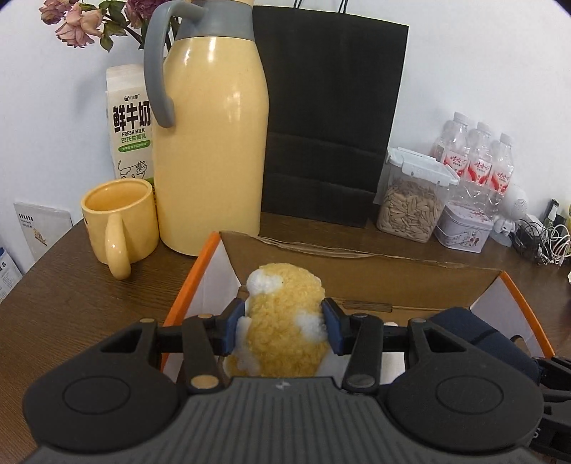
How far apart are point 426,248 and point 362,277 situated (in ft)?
0.71

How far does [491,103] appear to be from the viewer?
37.0cm

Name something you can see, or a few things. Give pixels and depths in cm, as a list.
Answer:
- fluffy yellow-and-white plush sheep toy [282,328]: 12.2 cm

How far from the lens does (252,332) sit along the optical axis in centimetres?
12.1

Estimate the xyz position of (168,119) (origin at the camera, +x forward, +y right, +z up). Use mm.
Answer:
(216, -108, 112)

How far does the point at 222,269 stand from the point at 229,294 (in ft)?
0.09

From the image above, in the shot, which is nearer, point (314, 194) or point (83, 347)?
point (83, 347)

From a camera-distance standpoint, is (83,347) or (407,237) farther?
(407,237)

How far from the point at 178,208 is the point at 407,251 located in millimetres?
338

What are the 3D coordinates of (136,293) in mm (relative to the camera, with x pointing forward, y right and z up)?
(255, -161, -59)

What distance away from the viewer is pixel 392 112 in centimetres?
32.6

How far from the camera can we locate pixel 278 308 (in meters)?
0.13

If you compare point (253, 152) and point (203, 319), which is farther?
point (253, 152)

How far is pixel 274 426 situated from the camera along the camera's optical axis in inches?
1.77

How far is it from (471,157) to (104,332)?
62.9cm

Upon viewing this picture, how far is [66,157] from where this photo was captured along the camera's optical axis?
21.45 inches

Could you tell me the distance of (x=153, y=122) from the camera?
0.796ft

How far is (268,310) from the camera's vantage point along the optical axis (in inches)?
5.10
